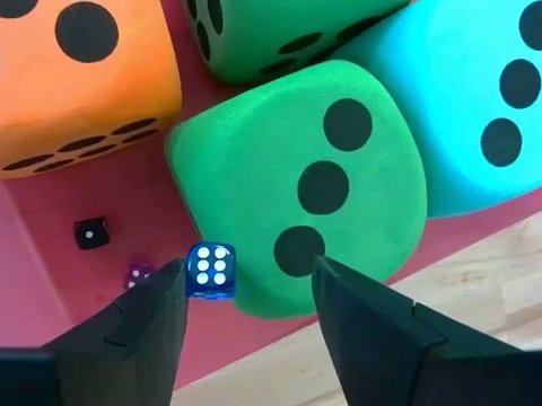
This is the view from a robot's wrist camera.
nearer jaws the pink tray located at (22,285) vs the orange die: The orange die.
